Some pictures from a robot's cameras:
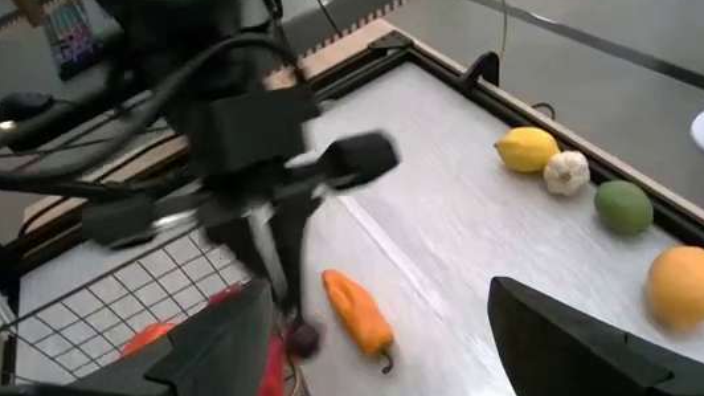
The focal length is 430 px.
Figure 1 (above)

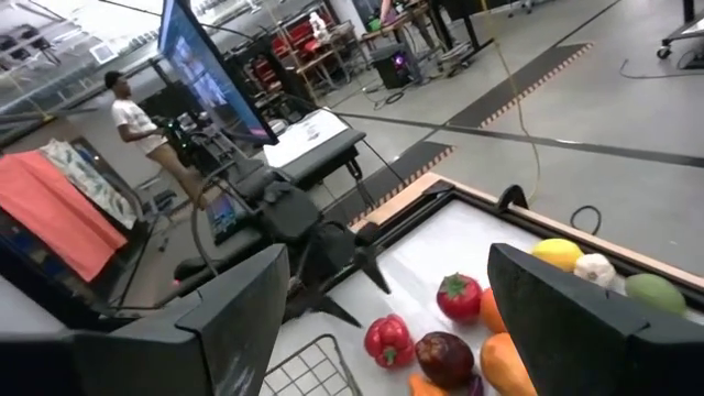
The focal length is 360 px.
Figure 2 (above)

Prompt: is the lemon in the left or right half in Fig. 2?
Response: right

